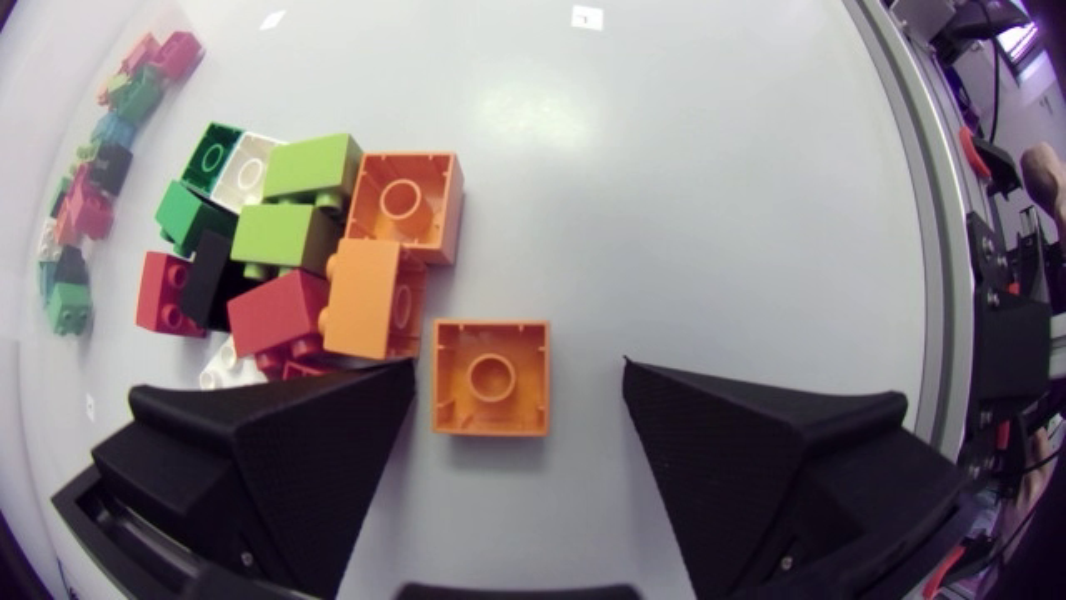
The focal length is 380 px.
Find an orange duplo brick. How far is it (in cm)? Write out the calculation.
Position in the image: (490, 352)
Opposite edges: (433, 378), (548, 378)
Span in the image = 548 - 433 = 115 px
Physical span ~ 3.4 cm
Distance = focal length * physical span / span in the image = 380 * 3.4 / 115 = 11.2 cm
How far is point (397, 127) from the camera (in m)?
0.140
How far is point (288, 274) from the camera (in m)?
0.095
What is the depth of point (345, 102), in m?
0.144
